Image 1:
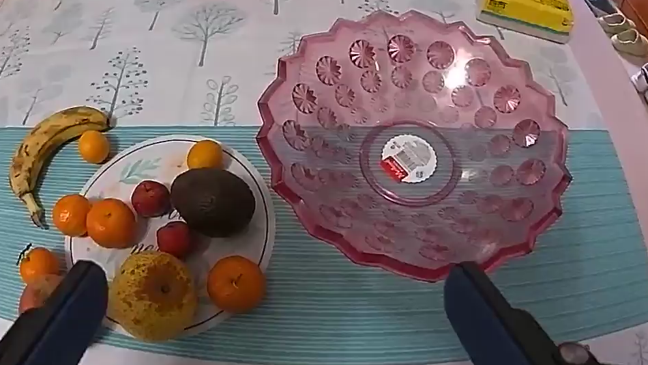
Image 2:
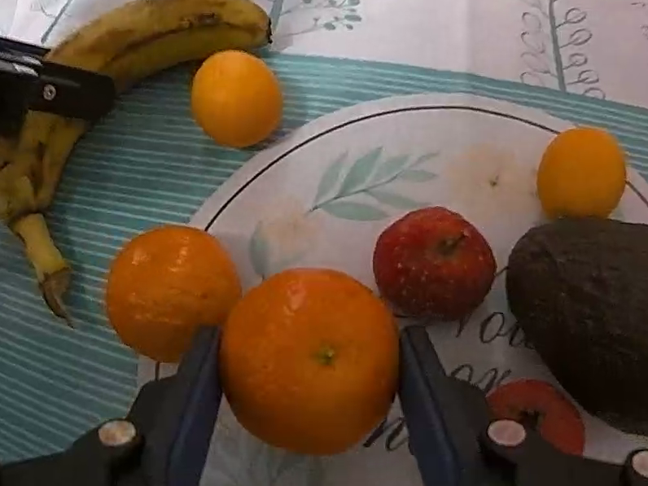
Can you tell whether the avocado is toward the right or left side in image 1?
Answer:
Left
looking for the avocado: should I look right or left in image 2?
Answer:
Right
